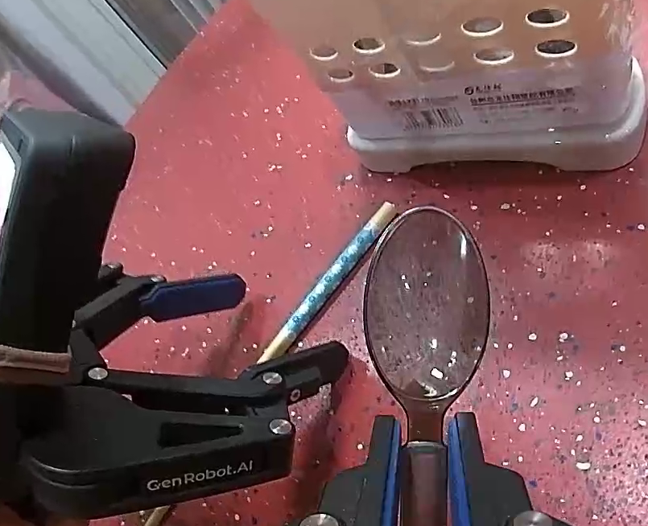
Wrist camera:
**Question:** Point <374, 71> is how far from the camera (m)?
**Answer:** 0.207m

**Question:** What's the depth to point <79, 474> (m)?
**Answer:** 0.112m

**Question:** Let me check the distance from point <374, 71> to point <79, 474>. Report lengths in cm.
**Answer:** 18.9cm

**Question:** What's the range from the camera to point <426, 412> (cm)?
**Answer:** 12.0cm

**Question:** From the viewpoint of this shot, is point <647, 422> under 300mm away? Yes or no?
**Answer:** yes

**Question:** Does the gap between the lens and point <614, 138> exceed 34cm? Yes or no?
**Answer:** no

